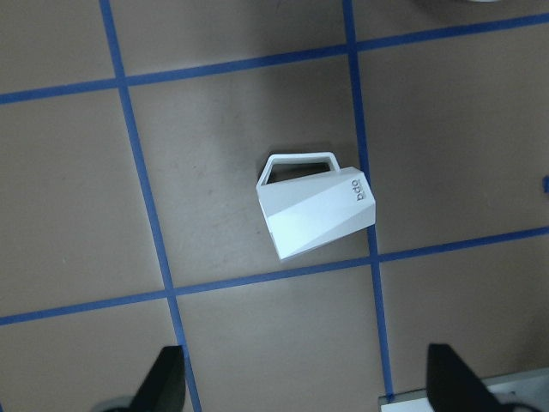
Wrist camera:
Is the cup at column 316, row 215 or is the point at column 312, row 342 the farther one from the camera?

the point at column 312, row 342

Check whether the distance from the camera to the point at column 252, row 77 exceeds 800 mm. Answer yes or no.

no

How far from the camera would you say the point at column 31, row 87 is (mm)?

401 mm

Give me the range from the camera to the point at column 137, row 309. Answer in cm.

46.2 cm

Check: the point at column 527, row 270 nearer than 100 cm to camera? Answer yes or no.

yes

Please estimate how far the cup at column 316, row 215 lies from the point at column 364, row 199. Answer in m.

0.050 m

